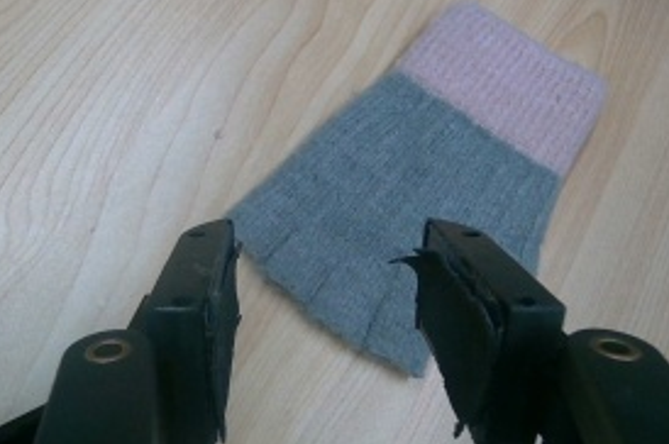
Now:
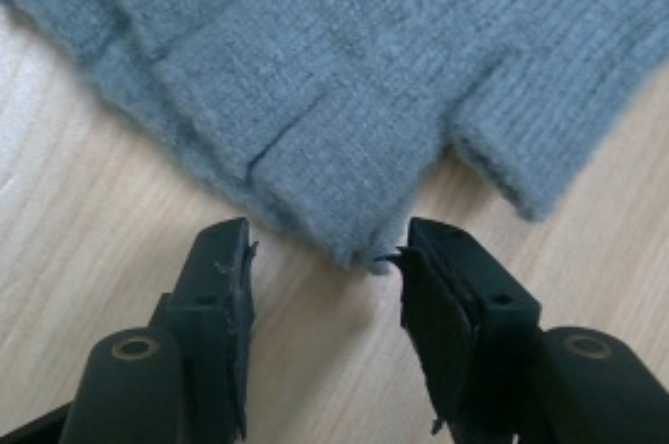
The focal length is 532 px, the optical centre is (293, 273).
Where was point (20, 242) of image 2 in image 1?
hidden
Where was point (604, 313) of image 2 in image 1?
hidden
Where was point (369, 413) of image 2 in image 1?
out of view
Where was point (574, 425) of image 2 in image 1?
on the gripper
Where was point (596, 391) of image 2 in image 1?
on the gripper
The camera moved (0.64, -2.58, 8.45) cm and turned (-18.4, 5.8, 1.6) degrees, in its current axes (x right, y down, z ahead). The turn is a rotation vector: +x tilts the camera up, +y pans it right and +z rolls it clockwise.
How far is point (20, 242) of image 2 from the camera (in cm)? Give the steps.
Match in image 1: hidden, so can't triangulate
Depth by eye ≈ 10.3 cm
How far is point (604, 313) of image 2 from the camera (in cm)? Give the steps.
Match in image 1: hidden, so can't triangulate
Depth by eye ≈ 13.5 cm
